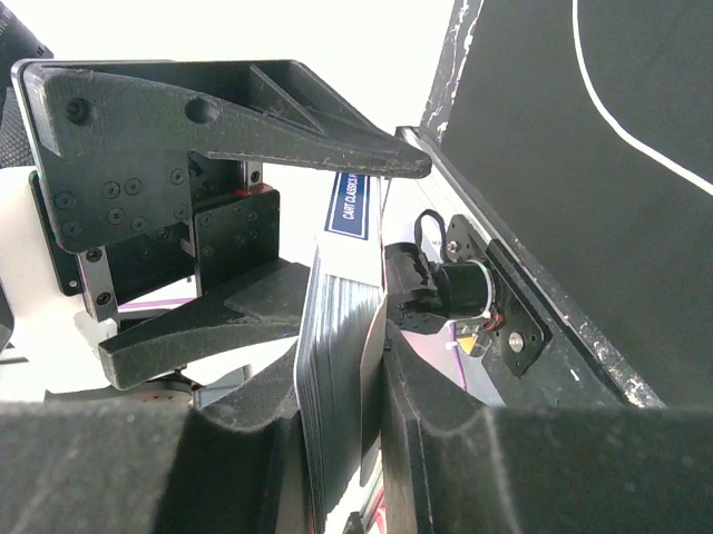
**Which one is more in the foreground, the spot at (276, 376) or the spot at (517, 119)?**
The spot at (276, 376).

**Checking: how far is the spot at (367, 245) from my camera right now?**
Roughly 12.4cm from the viewpoint.

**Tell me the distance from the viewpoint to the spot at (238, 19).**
Approximately 51.5cm.

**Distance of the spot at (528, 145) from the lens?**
It's 40.7cm away.

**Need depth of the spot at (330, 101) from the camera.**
17.1cm, roughly.

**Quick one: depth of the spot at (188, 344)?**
It's 17.6cm away.

